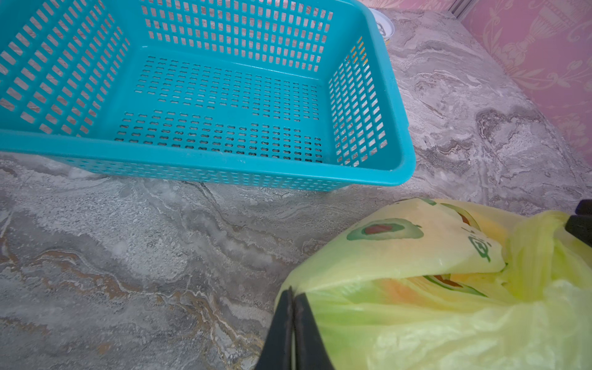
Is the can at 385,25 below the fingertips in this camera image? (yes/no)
No
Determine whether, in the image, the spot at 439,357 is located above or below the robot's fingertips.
Below
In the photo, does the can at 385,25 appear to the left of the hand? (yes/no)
No
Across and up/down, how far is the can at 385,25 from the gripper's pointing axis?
Right: 16.8 cm / up: 15.4 cm
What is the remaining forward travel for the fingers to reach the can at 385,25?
38.2 cm
